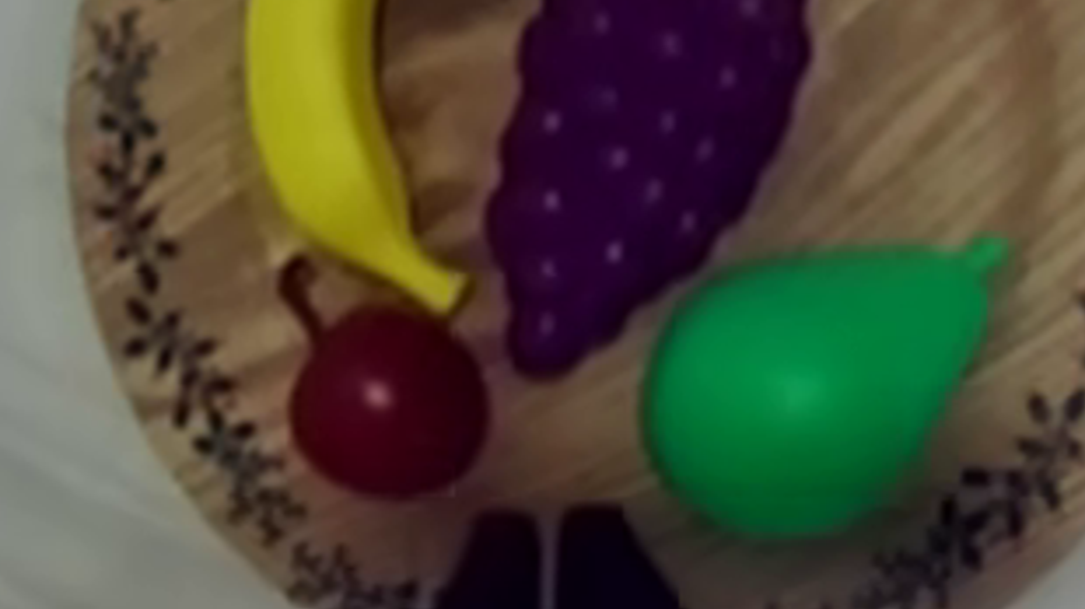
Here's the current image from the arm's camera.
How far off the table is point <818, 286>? 4.9 cm
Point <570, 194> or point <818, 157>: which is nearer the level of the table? Point <818, 157>
